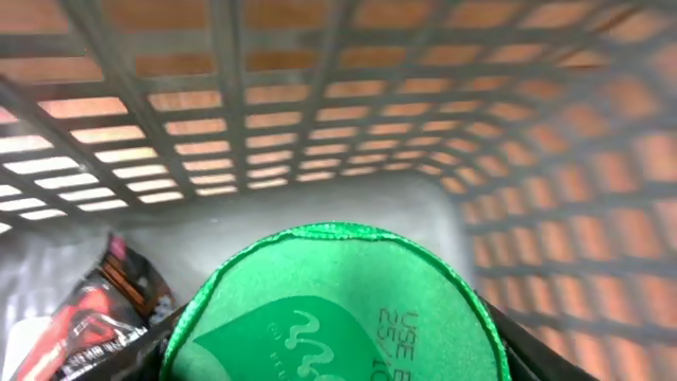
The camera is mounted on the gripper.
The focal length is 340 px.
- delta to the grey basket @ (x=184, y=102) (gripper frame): 6.1 cm to the left / 4.5 cm up / 6.6 cm forward.
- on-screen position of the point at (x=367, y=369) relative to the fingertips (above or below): Below.
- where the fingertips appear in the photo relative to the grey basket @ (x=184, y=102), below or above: Below.
